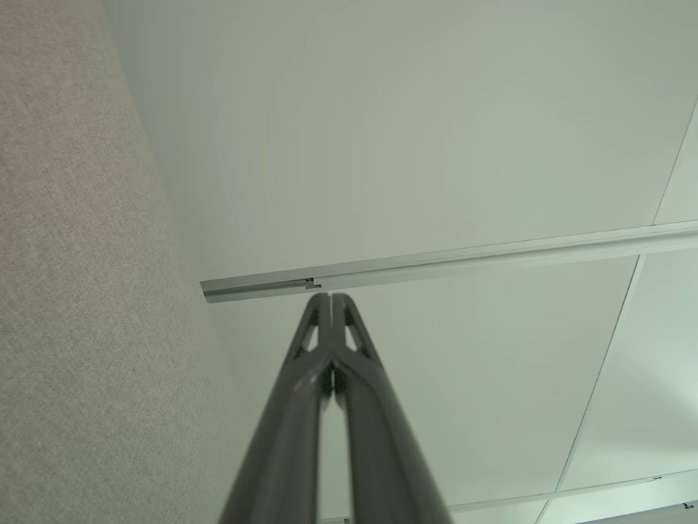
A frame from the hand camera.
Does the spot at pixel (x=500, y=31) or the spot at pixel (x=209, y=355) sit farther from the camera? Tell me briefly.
The spot at pixel (x=500, y=31) lies farther out.
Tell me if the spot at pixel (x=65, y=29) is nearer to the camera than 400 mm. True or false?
true
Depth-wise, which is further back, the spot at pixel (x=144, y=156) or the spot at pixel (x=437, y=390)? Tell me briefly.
The spot at pixel (x=437, y=390).
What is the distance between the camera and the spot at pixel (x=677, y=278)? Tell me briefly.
Somewhere near 855 mm.
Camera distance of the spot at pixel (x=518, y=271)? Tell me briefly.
About 813 mm from the camera.
